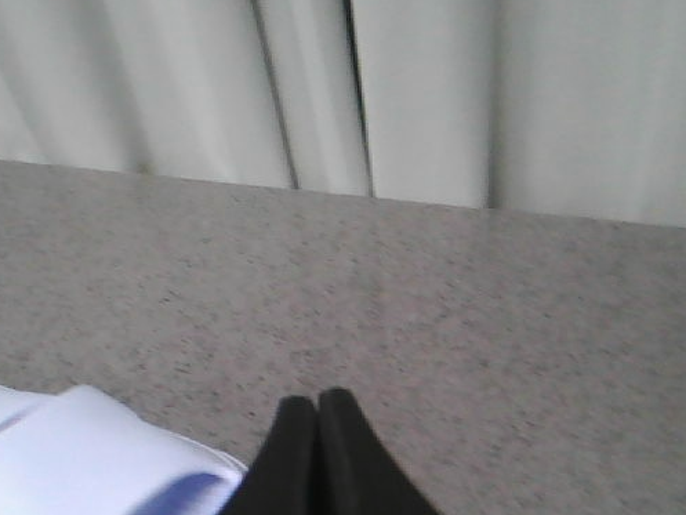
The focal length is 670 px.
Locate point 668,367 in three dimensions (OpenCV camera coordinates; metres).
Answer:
(0.179, 0.061, 0.381)

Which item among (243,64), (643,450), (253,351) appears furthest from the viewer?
(243,64)

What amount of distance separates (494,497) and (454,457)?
2.9cm

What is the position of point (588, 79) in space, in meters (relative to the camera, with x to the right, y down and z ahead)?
(0.162, -0.117, 0.455)

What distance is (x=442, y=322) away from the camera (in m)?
0.43

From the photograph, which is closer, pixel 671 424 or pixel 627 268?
pixel 671 424

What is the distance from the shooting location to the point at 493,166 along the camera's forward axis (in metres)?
0.51

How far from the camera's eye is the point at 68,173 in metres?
0.68

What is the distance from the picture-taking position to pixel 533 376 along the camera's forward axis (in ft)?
1.27

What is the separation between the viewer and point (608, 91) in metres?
0.45

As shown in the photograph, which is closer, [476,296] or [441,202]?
[476,296]

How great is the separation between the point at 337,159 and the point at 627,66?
22.0cm

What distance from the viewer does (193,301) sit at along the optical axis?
0.48 m

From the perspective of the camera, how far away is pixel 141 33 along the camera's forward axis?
567 millimetres

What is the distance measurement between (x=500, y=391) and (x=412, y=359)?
0.06m

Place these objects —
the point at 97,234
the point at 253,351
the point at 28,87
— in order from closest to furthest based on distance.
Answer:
the point at 253,351
the point at 97,234
the point at 28,87

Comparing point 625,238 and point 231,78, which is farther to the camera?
point 231,78

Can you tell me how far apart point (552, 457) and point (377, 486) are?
29.0 cm

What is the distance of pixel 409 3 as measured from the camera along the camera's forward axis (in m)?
0.45

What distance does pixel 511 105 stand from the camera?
484 mm

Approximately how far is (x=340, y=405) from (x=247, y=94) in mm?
479

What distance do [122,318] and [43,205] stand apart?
221 mm

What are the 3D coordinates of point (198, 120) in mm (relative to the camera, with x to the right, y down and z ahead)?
(-129, -121, 596)
